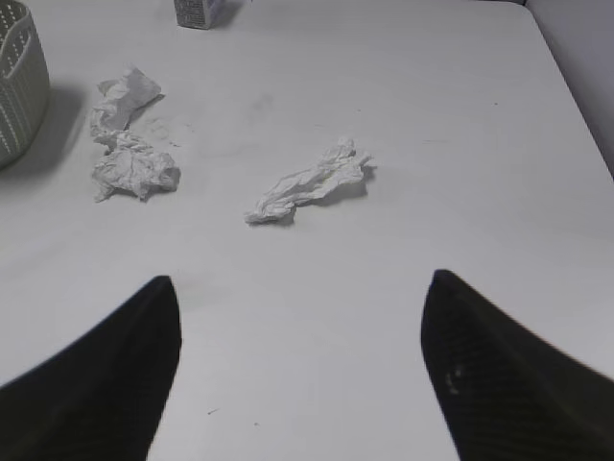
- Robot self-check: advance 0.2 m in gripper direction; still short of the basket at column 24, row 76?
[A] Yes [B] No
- A
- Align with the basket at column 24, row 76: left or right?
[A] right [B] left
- B
